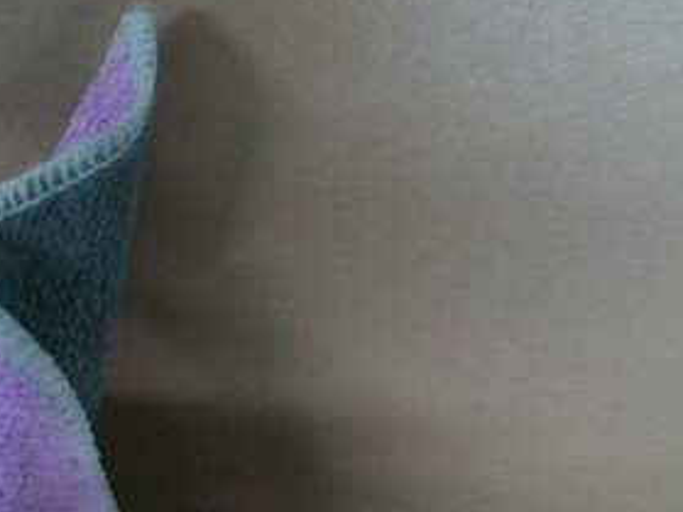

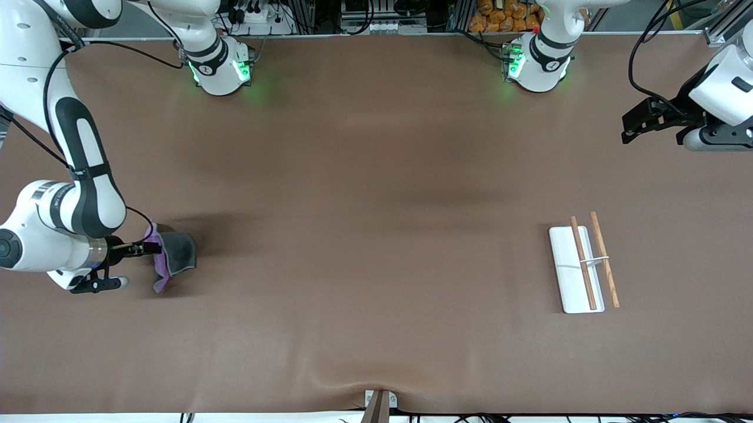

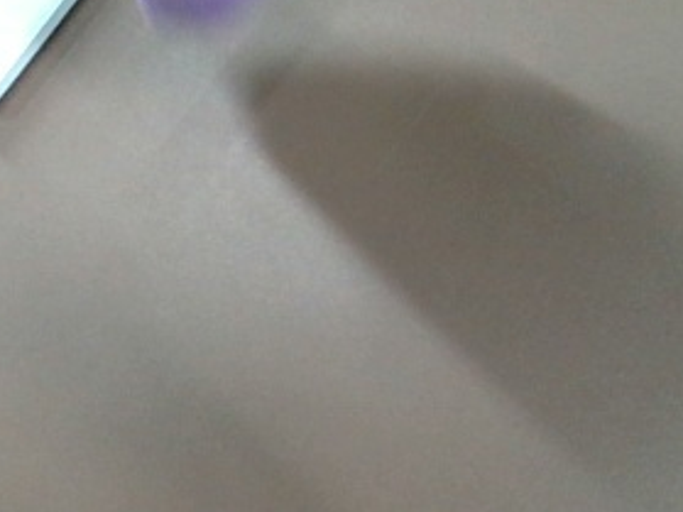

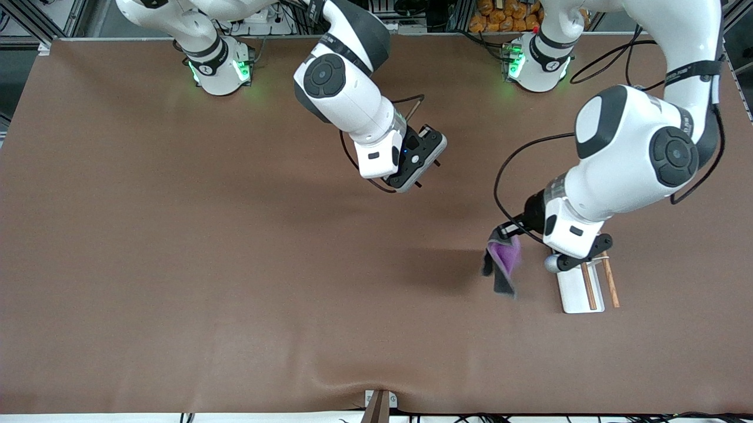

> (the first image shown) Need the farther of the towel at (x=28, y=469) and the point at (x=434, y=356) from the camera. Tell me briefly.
The point at (x=434, y=356), it's more distant.
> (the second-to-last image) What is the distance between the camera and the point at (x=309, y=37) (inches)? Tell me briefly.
About 20.6 inches.
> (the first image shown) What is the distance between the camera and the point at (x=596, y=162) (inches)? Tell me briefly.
7.6 inches.
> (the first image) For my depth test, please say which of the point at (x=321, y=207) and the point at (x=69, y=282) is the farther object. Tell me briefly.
That's the point at (x=321, y=207).
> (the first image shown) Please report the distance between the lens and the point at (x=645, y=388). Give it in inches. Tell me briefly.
Somewhere near 8.1 inches.
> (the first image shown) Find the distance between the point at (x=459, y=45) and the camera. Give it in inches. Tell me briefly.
I'd estimate 7.3 inches.
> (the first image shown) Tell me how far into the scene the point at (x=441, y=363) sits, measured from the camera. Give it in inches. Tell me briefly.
It's roughly 8.0 inches from the lens.
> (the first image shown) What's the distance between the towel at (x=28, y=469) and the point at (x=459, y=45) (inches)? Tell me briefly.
4.4 inches or so.
